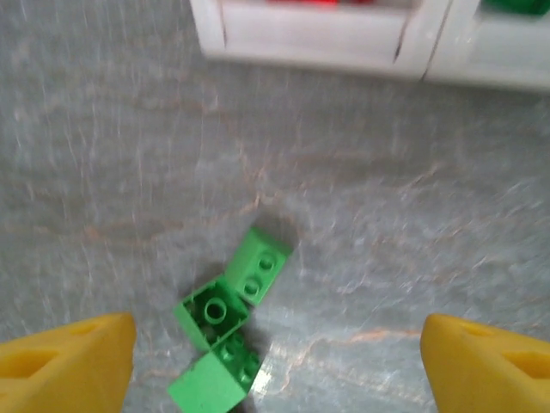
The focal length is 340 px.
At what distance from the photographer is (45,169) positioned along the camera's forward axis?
0.242 meters

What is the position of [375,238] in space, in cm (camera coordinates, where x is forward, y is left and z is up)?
(20.0, -5.8, -2.1)

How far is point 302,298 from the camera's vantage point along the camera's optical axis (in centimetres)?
20.9

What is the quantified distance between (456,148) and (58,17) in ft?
0.927

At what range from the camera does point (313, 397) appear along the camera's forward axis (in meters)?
0.208

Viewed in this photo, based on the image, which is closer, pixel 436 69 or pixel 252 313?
pixel 436 69

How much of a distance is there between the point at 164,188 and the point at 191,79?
0.242 ft

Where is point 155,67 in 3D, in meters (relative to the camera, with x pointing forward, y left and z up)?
(0.225, 0.083, 0.092)

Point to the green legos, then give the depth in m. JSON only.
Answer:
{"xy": [232, 318], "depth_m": 0.206}

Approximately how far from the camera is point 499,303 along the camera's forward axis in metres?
0.188

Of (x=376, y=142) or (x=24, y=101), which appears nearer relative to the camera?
(x=376, y=142)

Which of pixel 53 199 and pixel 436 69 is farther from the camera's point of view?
pixel 53 199

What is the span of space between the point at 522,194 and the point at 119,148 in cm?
25.2

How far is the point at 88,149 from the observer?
0.235 metres

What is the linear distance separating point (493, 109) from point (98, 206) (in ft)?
0.846

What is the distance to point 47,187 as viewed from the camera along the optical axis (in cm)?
24.2

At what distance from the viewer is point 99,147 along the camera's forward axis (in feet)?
0.767

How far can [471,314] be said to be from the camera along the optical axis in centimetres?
19.1
